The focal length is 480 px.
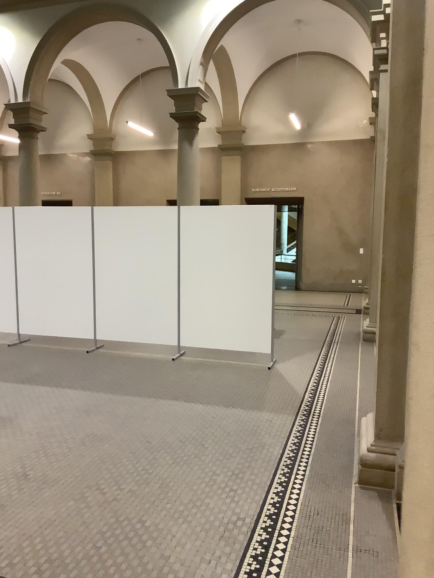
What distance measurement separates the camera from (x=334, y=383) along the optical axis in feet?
16.0

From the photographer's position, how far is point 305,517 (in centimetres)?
268

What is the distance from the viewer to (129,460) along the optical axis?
331cm

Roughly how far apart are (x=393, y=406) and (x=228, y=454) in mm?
1191

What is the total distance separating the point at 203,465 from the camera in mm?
3266

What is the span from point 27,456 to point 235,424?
5.21ft

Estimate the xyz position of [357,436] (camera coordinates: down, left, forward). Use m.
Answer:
(1.11, -1.02, 3.50)

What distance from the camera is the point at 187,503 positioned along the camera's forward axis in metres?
2.81

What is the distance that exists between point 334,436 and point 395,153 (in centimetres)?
215

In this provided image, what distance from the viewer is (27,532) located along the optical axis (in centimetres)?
253

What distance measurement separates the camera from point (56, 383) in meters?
4.77

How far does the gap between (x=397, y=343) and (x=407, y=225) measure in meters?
0.76

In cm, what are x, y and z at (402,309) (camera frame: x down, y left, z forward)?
(17, -121, 313)

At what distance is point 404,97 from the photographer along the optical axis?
2.97 m

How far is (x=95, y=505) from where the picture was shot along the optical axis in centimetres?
277

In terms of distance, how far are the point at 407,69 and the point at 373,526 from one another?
2684 millimetres

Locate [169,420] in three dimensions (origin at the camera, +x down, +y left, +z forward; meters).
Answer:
(1.15, 0.39, 4.03)
